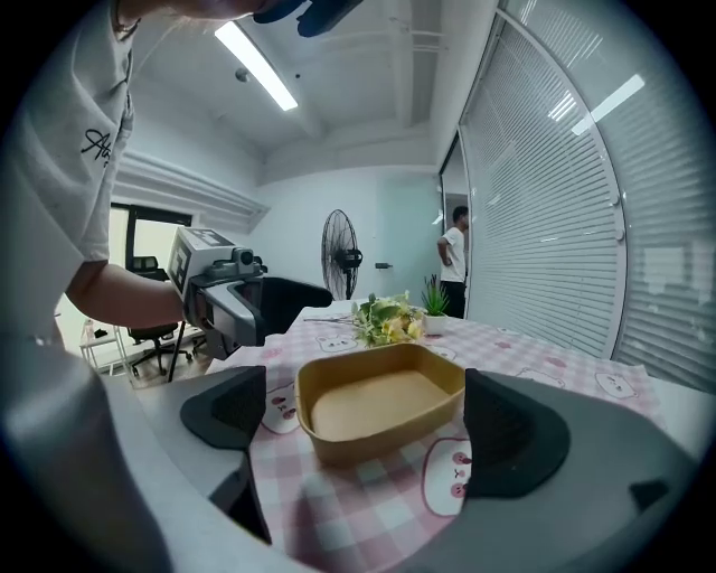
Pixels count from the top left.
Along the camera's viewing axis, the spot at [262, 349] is 293 mm out.
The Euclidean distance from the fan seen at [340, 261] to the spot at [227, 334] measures 1304 mm.
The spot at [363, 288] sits 2443 mm from the camera.
